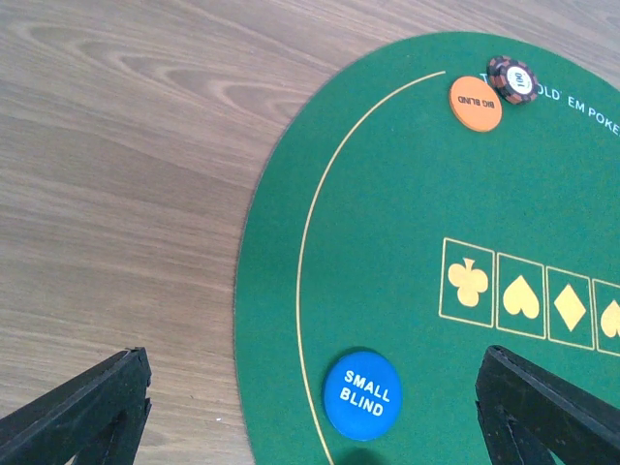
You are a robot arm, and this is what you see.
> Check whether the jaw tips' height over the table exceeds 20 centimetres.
no
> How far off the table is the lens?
~22.1 centimetres
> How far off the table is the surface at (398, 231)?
~0.0 centimetres
